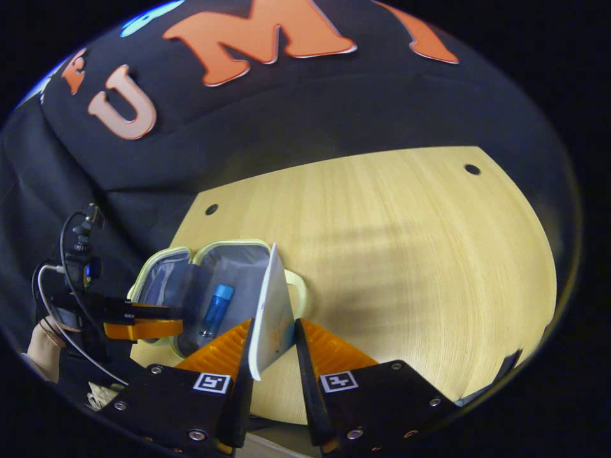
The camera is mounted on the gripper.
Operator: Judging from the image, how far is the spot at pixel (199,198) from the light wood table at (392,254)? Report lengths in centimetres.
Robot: 73.4 cm
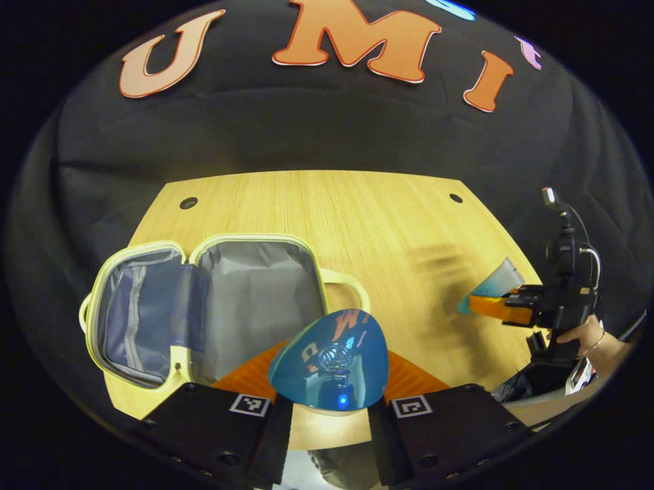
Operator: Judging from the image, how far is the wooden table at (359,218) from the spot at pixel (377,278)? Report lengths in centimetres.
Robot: 19.5 cm
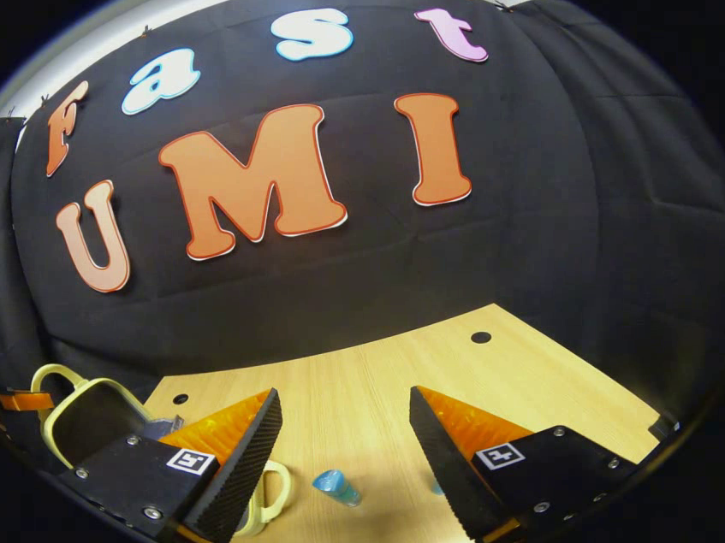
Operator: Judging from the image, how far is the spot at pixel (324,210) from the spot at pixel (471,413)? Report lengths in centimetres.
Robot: 52.5 cm
